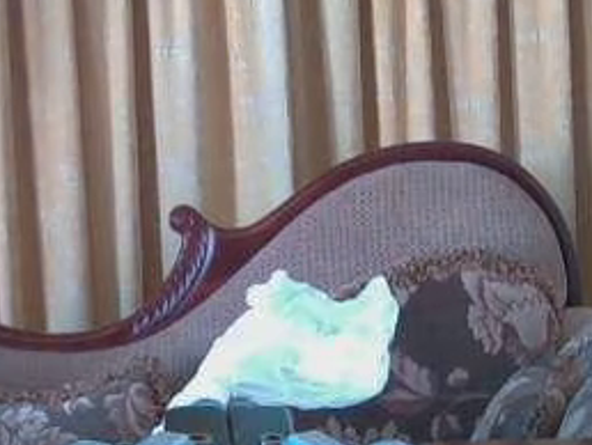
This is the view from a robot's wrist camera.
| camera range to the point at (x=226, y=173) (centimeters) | 244.6 |
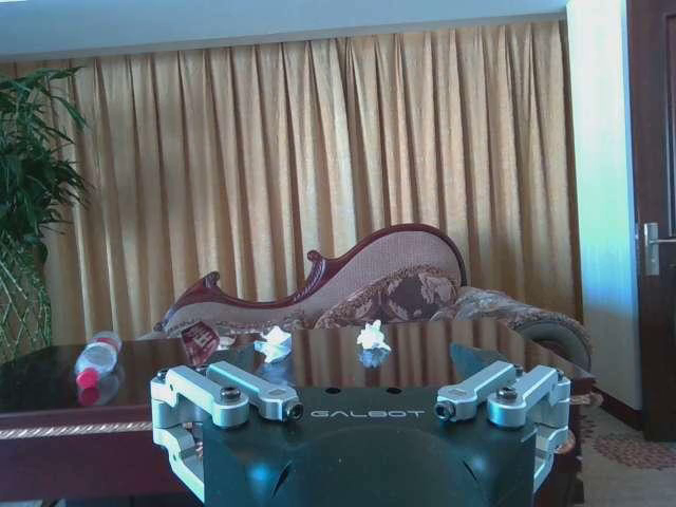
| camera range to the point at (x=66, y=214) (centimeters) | 278.6 |
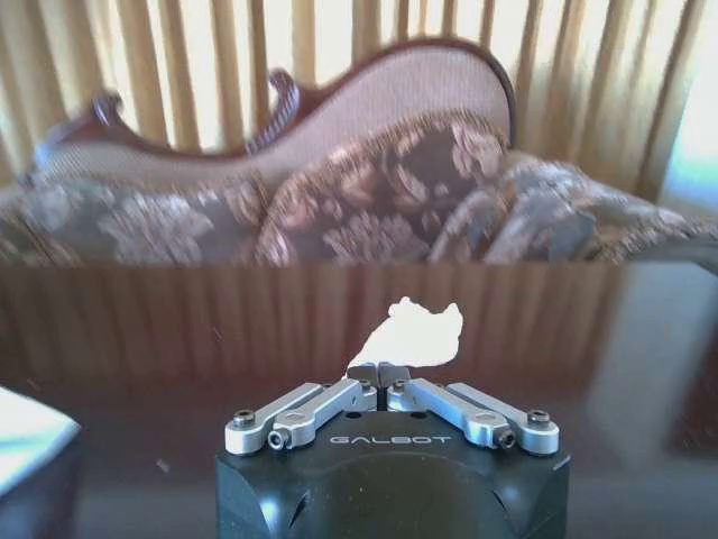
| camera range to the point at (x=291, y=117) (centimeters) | 149.3 |
